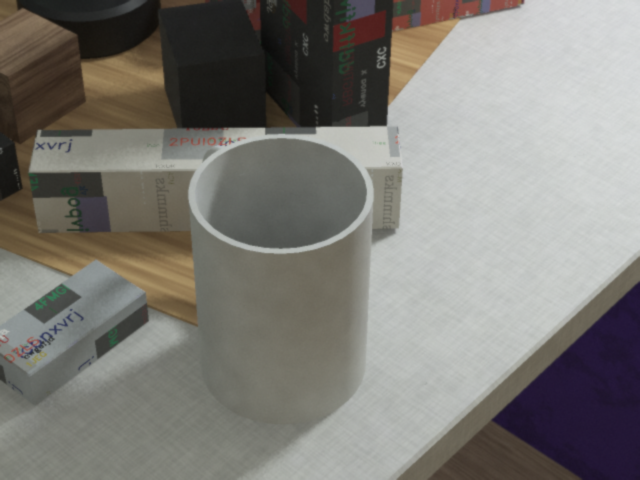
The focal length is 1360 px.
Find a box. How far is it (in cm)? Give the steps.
Pixel: (68, 330)
Endpoints: (43, 296), (92, 362)
Size in the image = sqrt((92 - 43)^2 + (362 - 296)^2) = 82 px
Real size: about 4.2 cm
Depth = focal length * real size / size in the image = 1360 * 4.2 / 82 = 69.7 cm
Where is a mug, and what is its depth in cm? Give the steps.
Pixel: (288, 298)
Endpoints: (281, 134), (281, 423)
Size in the image = 423 - 134 = 289 px
Real size: about 13.8 cm
Depth = focal length * real size / size in the image = 1360 * 13.8 / 289 = 64.9 cm
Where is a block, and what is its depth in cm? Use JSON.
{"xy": [213, 66], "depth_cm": 77.8}
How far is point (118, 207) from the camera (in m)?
0.743
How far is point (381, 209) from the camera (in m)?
0.749
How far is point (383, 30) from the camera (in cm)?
75.5
